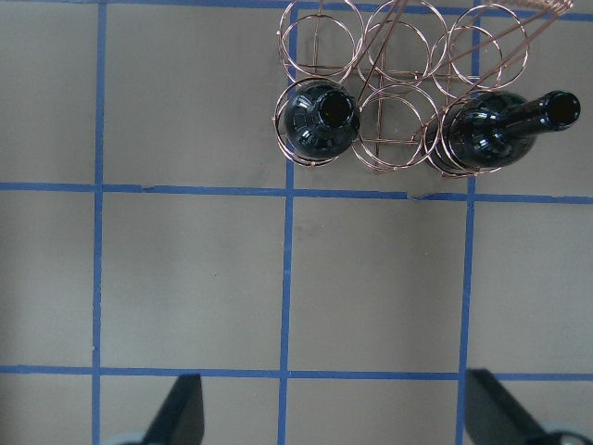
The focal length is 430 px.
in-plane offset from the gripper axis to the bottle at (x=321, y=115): right 0.4 cm, up 12.0 cm
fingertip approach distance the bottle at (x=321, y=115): 15.2 cm
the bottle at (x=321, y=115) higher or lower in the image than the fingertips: higher
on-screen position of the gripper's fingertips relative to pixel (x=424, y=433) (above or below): above
